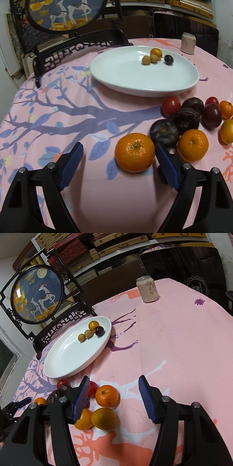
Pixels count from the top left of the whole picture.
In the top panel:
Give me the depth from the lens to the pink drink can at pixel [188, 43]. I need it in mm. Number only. 308
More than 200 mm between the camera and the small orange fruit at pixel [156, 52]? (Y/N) Y
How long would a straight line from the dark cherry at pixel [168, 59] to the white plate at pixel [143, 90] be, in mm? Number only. 186
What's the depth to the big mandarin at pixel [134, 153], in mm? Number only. 106
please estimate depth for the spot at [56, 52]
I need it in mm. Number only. 315
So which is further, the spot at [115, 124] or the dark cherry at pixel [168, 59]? dark cherry at pixel [168, 59]
